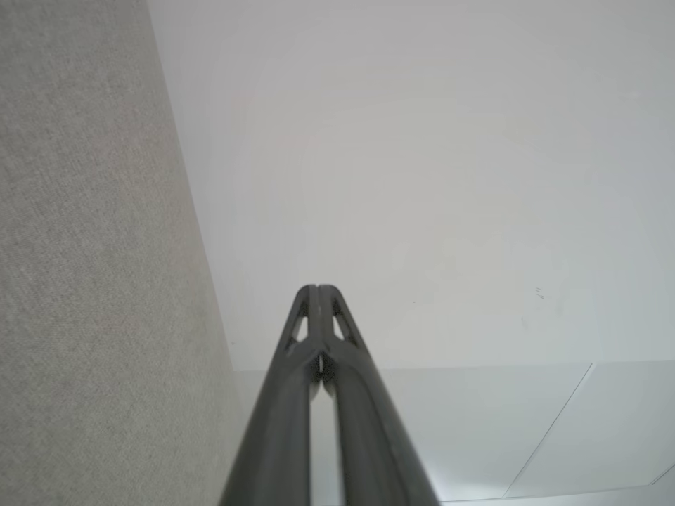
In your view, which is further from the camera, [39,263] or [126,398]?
[126,398]

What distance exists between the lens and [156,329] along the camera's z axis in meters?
0.288

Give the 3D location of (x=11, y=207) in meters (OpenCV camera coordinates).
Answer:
(-0.156, -0.021, 0.153)

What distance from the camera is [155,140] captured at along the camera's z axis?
11.90 inches

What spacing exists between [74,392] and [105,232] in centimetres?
10.0

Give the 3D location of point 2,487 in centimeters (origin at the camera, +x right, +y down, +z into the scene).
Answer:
(-15.5, 11.0, 14.6)

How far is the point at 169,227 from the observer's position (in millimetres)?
320

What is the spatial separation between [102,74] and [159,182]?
0.101 metres

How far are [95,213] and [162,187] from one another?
0.106 m

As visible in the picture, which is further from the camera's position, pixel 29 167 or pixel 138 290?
pixel 138 290

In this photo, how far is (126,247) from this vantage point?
247mm

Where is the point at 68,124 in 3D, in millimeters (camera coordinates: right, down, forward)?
(-159, -76, 190)

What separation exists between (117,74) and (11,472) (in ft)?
0.845

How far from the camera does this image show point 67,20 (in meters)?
0.190

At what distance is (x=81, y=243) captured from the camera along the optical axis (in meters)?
0.199

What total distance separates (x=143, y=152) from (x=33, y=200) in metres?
0.128

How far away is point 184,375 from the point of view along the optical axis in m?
0.345

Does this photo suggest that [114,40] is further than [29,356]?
Yes

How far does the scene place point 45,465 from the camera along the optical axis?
17.1 centimetres

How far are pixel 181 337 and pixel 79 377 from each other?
144mm

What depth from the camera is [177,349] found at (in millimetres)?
331
